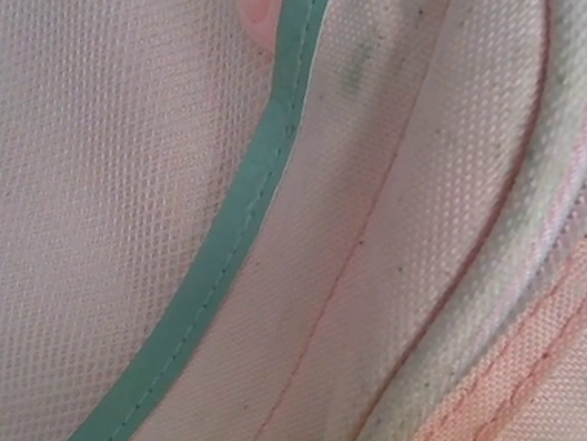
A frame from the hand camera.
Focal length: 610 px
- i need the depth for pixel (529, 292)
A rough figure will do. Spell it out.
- Seven centimetres.
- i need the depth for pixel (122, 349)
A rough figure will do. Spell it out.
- Thirteen centimetres.
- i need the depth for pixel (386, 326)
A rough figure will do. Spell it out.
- Seven centimetres.
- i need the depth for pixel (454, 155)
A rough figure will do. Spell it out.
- Seven centimetres.
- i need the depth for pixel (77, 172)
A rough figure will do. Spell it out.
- Fourteen centimetres.
